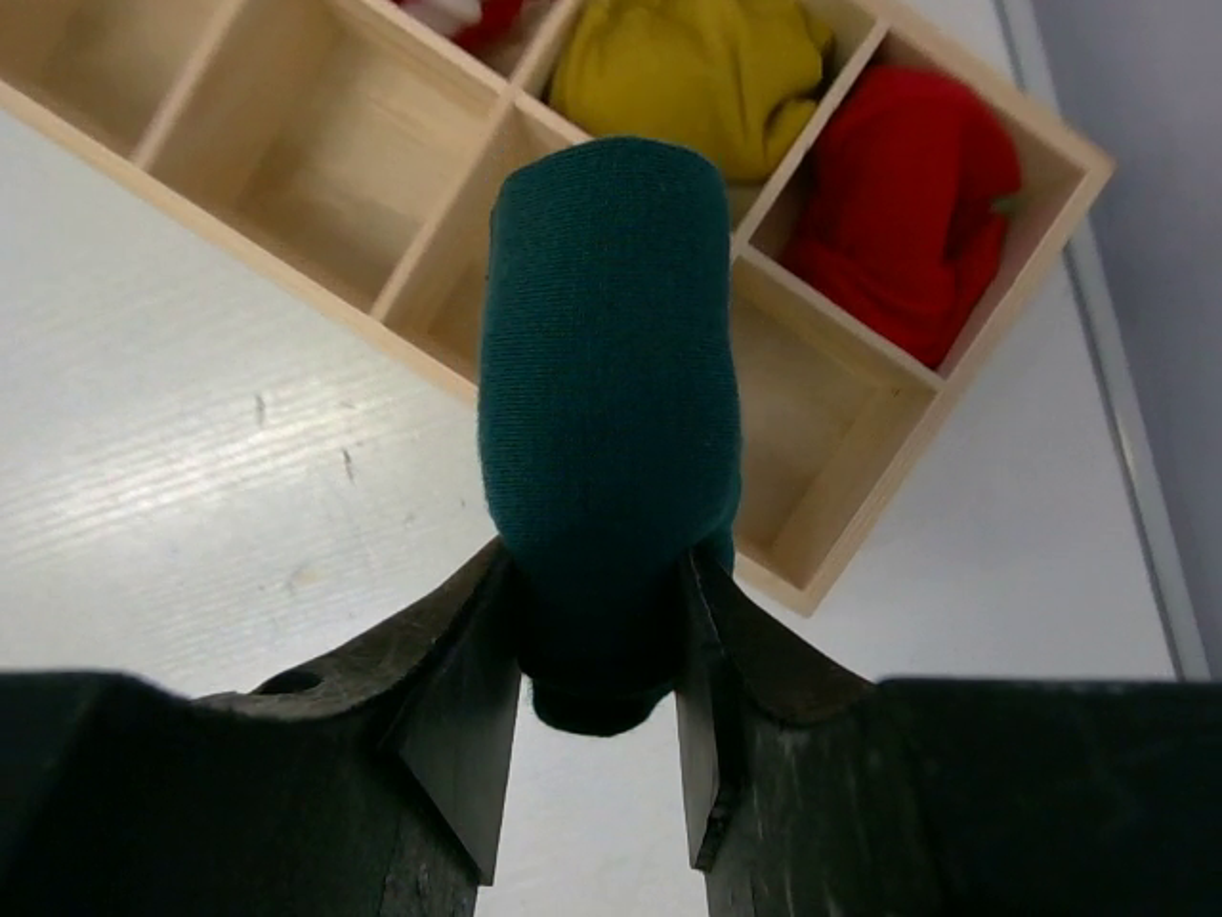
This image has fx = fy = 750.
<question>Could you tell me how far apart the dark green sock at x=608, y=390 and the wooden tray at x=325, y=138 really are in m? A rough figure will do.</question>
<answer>0.19 m</answer>
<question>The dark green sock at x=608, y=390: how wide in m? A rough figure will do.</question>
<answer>0.04 m</answer>
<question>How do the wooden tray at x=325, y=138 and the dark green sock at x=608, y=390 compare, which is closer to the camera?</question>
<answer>the dark green sock</answer>
